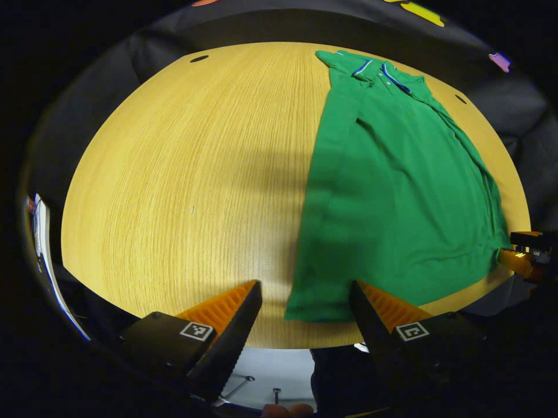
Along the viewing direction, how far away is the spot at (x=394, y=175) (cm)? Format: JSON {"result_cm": 16.0}
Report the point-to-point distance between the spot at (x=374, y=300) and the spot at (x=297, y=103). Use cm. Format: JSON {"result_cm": 24.0}
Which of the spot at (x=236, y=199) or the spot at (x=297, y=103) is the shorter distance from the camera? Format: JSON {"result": "spot at (x=236, y=199)"}
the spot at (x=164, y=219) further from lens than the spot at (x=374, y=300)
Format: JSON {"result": true}
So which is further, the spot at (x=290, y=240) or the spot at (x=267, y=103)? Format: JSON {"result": "spot at (x=267, y=103)"}
